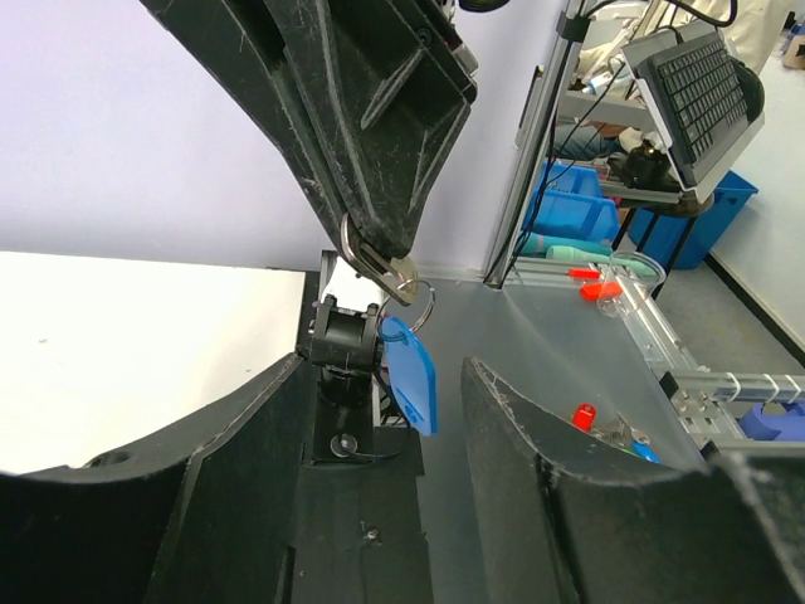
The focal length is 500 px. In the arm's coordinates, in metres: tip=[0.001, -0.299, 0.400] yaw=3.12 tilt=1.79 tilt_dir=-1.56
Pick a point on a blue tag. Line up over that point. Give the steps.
Blue tag: at (411, 371)
Spot straight below the gripper: (383, 364)
Error right in the picture: about 0.005 m
Error up in the picture: about -0.025 m
Picture right, in the arm's axes = (cos(yaw), sin(yaw)) = (cos(3.12), sin(3.12)) = (-1.000, 0.022)
Picture up, in the arm's axes = (-sin(yaw), cos(yaw)) = (-0.022, -1.000)
Move = error right * picture right + error up * picture up = 0.005 * (-1.000, 0.022) + (-0.025) * (-0.022, -1.000) = (-0.004, 0.025) m
New position = tip + move = (0.001, -0.299) + (-0.004, 0.025) = (-0.003, -0.274) m
Length of the move = sqrt((-0.004)^2 + 0.025^2) = 0.025 m
Lined up already (within 0.02 m)? 0.025 >= 0.02, so no
